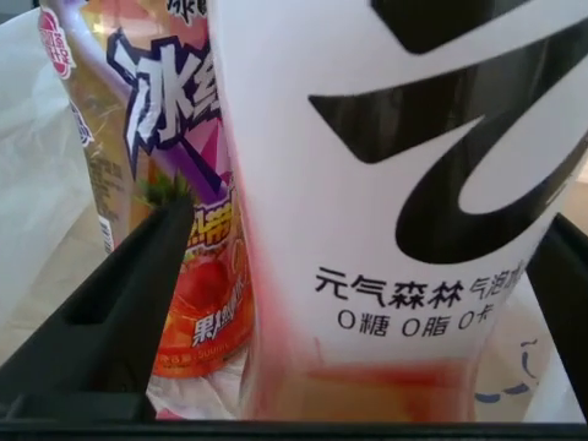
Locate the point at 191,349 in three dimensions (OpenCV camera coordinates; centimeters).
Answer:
(-4.0, 5.2, 16.5)

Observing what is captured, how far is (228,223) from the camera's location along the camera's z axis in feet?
0.490

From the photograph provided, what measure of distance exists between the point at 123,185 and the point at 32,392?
8.0 cm

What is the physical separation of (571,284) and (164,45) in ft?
0.378

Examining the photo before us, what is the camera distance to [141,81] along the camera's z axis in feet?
0.366

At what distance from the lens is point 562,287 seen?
88 millimetres

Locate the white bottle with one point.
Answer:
(423,208)

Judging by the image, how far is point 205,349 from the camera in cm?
16.7

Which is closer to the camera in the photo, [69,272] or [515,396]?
[515,396]

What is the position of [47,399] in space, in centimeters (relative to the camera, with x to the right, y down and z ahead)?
(-3.6, 2.6, 6.2)

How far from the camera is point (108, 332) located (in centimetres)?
7.5

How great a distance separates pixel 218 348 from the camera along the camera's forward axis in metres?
0.170

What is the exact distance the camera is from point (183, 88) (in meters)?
0.116

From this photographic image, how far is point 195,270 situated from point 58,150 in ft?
0.357

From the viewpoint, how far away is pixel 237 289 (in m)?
0.167

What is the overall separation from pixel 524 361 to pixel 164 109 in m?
0.181

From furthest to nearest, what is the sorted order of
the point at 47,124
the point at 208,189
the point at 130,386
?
the point at 47,124 > the point at 208,189 > the point at 130,386

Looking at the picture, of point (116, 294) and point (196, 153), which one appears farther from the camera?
point (196, 153)
